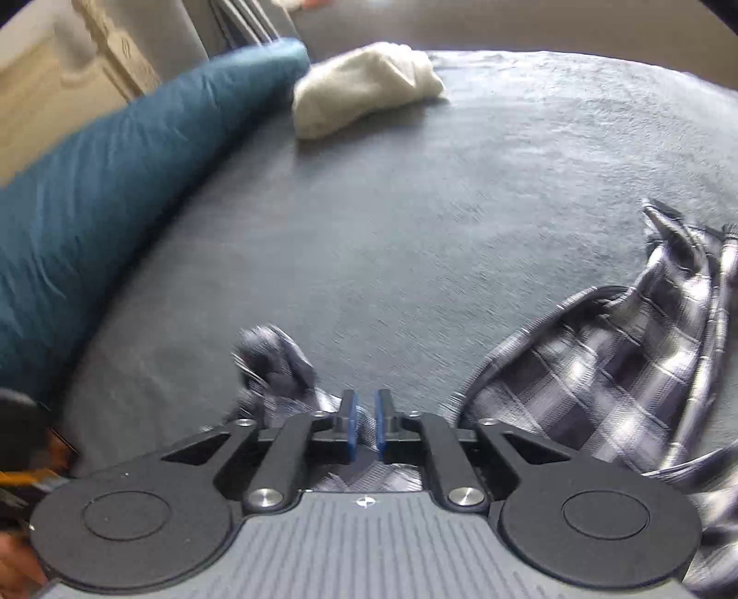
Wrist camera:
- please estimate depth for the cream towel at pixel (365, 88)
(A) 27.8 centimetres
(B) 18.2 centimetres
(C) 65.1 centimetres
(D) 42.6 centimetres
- (D)
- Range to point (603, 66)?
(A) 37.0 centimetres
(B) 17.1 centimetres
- (A)
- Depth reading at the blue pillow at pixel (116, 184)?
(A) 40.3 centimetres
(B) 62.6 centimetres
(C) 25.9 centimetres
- (A)
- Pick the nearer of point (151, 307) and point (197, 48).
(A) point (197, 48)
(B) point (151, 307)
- (B)
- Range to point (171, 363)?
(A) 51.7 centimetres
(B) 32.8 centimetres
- (B)
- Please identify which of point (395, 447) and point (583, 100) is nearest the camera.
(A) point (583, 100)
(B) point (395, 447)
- (B)
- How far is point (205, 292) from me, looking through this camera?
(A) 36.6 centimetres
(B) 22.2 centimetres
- (A)
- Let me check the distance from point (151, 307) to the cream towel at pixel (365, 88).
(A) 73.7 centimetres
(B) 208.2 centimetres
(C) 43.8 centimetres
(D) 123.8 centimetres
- (C)
